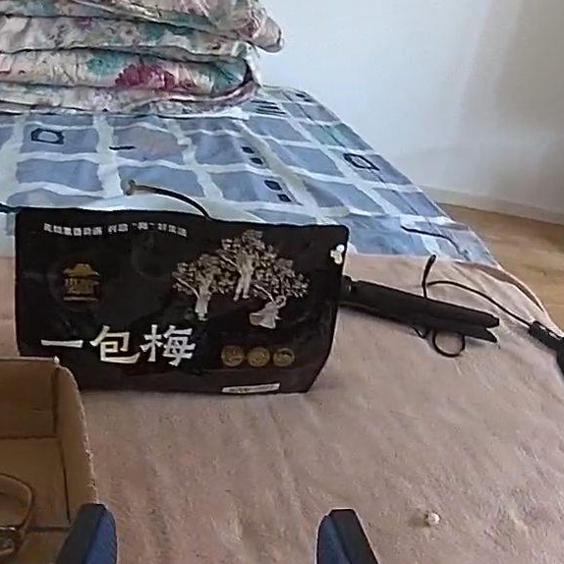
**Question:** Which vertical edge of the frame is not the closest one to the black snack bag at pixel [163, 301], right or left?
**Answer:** right

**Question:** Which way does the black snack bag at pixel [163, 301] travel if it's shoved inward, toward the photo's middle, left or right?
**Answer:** right

